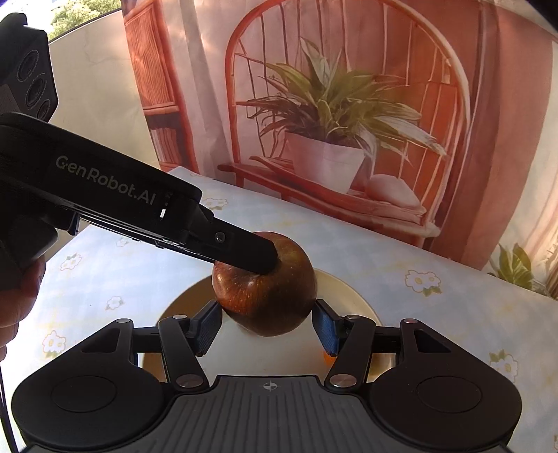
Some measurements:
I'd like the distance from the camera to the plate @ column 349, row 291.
Roughly 214 mm.

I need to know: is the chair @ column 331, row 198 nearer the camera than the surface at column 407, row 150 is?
no

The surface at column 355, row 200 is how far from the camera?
The surface at column 355, row 200 sits about 406 mm away.

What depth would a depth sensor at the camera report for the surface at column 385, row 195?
Approximately 370 mm.

